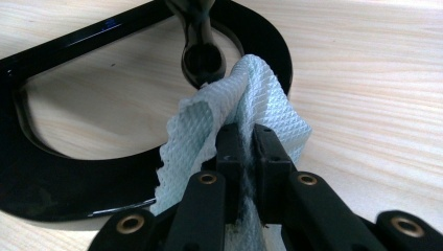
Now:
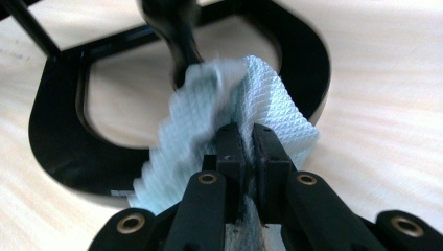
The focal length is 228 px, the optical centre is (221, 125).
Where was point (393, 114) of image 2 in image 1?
[313, 95]
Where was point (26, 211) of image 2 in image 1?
out of view
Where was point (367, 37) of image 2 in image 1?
[298, 28]
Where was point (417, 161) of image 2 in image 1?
[328, 133]
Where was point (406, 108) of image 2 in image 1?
[324, 89]
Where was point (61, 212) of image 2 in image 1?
out of view
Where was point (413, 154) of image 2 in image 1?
[325, 127]
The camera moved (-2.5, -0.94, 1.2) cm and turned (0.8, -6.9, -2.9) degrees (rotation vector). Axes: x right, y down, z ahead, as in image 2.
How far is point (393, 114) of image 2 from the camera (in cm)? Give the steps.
Same point in image 1: (313, 95)
Lens distortion: small
With the camera's turn undone = (313, 95) rotated by (-0.8, 6.9, 2.9) degrees = (348, 102)
Shift in x = 348 - 393 = -45 px
Pixels from centre = 348 - 221 = 127 px
Depth = (focal length * move right - pixels from centre * move ahead) / shift = (228 * (-2.5) - 127 * 1.2) / (-45) = (-570 - 152.4) / (-45) = -722.4 / (-45) = 16.1 cm
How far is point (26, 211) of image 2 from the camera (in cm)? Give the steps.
Same point in image 1: out of view, so can't triangulate
Depth ~ 15.3 cm
